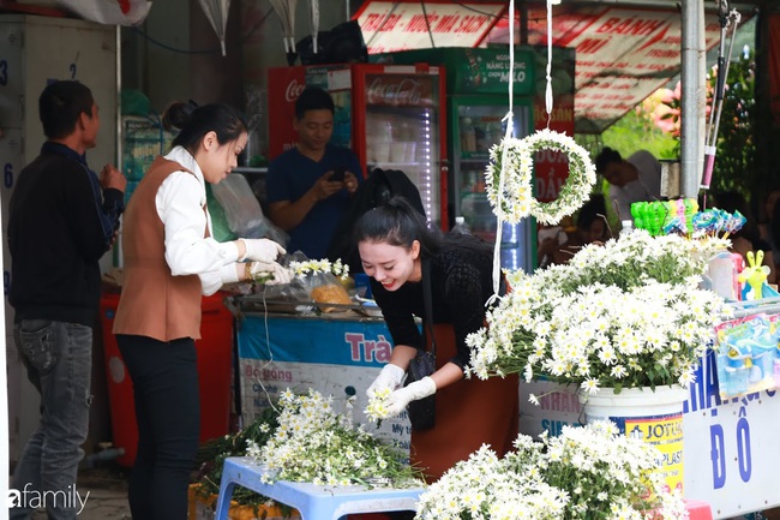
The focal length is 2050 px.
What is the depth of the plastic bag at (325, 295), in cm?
932.2
